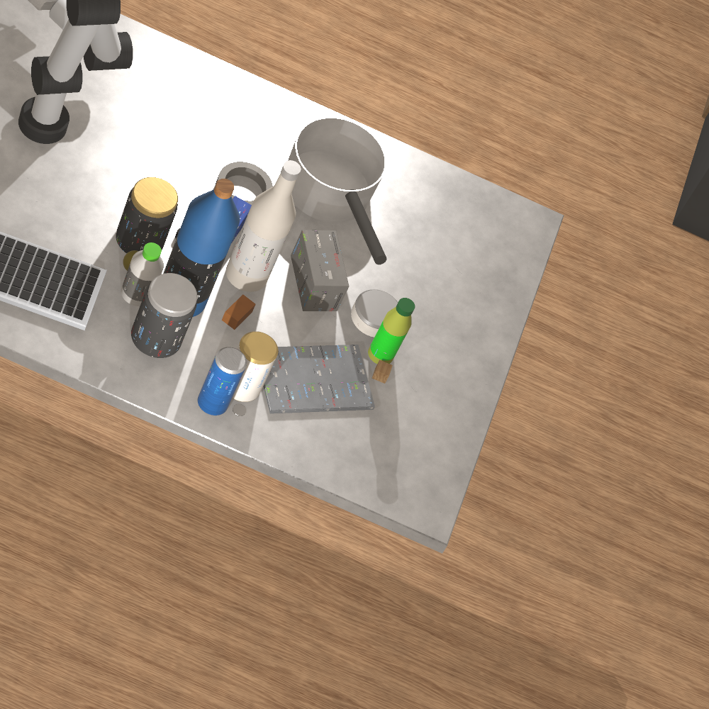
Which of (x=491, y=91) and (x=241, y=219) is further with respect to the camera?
(x=491, y=91)

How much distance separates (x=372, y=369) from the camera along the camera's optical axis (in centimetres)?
404.9

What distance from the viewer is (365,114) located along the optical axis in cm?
527.2

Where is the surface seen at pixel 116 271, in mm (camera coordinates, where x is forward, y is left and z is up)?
(4009, 408, 143)

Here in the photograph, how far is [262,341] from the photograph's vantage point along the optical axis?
385.9 centimetres

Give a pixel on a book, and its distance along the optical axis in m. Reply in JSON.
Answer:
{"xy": [317, 380], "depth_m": 3.989}

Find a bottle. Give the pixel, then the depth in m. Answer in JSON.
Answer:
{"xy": [205, 239], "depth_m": 3.821}

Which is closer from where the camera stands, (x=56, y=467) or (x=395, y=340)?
(x=395, y=340)

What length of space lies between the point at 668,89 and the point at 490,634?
5.379 ft

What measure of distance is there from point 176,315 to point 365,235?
1.370ft

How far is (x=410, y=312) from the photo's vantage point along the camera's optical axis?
395.0 centimetres

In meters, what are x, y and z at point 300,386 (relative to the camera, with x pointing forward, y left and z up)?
(3.971, 0.092, -0.054)

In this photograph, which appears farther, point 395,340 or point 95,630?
point 95,630

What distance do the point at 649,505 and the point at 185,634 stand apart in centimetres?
107.2

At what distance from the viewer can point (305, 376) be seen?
156.91 inches

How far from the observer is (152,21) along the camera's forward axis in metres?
5.245

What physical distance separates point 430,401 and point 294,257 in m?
0.355

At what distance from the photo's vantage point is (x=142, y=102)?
424.2 cm

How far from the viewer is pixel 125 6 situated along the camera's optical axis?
5248 mm
